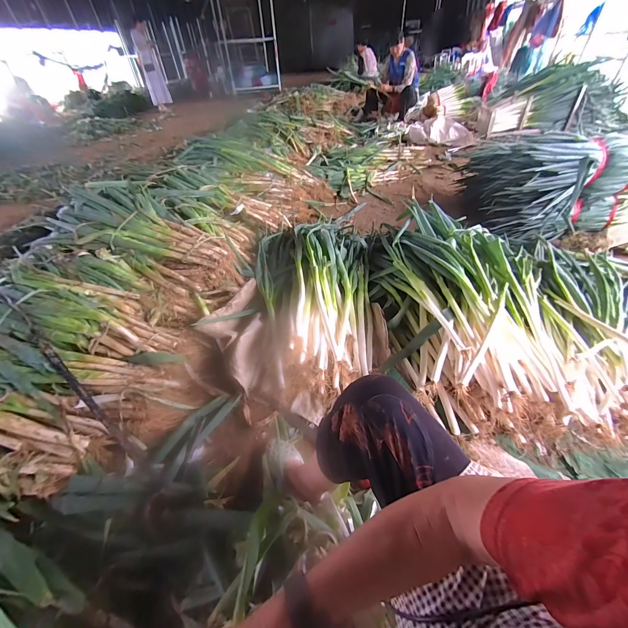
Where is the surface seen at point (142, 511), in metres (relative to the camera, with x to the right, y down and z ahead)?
(-0.462, 0.531, 0.765)

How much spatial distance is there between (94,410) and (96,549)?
37.4cm

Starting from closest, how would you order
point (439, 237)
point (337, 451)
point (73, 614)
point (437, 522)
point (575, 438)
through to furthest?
point (437, 522), point (337, 451), point (73, 614), point (575, 438), point (439, 237)

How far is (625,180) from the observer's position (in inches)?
51.39

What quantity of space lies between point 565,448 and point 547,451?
59 mm

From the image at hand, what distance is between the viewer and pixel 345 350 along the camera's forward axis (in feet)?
3.42

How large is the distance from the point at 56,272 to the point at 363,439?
1.46 metres

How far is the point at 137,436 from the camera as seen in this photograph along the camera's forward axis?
88.8cm

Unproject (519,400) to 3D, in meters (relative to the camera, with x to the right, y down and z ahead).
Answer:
(0.548, 0.231, 0.758)

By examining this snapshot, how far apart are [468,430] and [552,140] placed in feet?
4.80

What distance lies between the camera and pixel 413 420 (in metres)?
0.42

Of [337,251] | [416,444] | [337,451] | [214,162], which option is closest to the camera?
[416,444]

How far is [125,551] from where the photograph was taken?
2.332ft

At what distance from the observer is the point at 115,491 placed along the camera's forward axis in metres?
0.80

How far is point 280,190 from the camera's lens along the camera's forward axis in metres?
1.86

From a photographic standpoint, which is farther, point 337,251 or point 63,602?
point 337,251

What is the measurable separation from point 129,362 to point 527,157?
1.87 meters

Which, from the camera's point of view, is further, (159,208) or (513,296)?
(159,208)

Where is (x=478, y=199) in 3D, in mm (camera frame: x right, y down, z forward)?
(929, -646, 1604)

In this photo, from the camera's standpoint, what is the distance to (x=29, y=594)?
0.66 metres

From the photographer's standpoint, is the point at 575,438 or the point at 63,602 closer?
the point at 63,602

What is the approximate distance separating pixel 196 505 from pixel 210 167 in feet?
6.50

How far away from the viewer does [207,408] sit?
977mm
